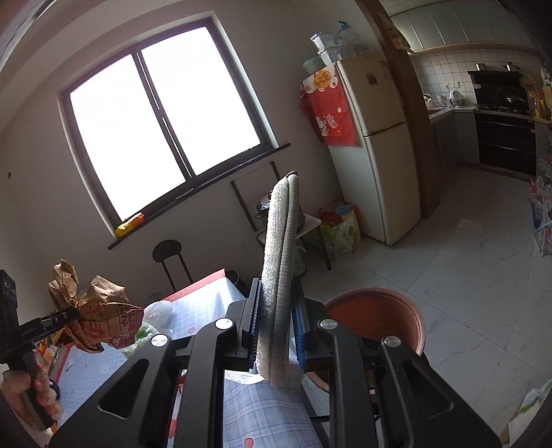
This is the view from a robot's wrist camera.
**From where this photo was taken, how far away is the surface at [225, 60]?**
131 cm

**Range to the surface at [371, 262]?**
145 cm

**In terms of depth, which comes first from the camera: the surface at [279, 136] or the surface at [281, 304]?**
the surface at [281, 304]

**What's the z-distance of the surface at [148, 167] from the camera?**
135 cm

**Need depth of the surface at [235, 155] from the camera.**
161 cm

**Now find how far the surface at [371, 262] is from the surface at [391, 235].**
26 cm

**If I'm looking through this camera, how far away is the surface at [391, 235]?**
144 cm

